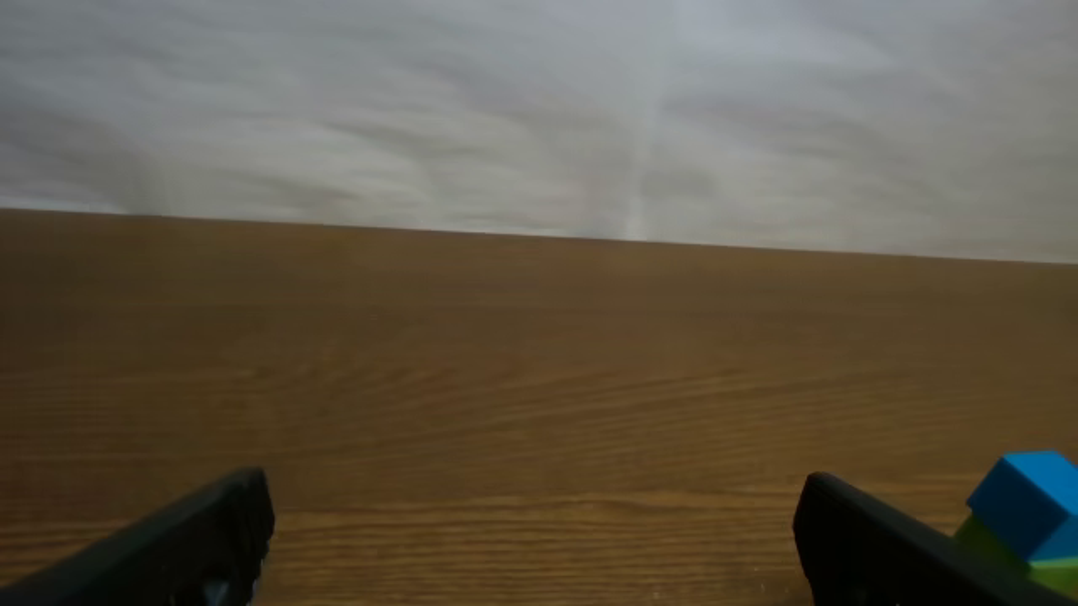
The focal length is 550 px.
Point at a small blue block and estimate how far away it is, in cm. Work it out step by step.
Position in the image: (1023, 499)
Edge pixels: (1022, 453), (1022, 558)
Size in the image = 558 - 453 = 105 px
Actual size ≈ 4.0 cm
Distance from the camera = focal length × actual size / size in the image = 550 × 4.0 / 105 = 21.0 cm
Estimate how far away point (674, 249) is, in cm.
67.4
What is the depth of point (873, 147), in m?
0.666
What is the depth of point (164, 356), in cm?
38.3
